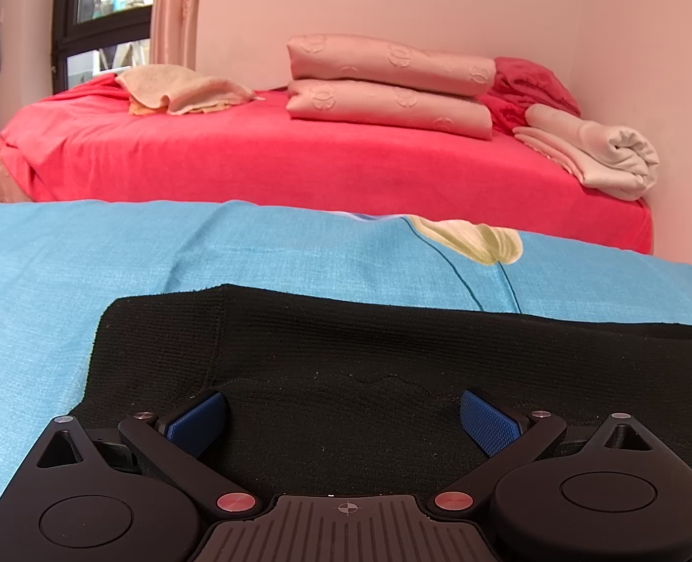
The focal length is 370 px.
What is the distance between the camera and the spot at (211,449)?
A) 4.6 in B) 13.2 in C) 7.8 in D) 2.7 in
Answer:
A)
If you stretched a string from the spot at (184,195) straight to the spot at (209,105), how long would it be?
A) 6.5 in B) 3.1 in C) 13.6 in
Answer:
C)
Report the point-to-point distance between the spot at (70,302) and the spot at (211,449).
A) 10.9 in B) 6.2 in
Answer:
B)
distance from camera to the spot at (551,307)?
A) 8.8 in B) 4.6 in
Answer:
A)
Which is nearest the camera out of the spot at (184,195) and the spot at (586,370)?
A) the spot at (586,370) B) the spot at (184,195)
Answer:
A)
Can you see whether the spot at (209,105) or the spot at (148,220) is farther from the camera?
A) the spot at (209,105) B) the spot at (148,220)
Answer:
A)
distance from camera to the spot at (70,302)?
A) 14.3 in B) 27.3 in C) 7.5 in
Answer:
C)
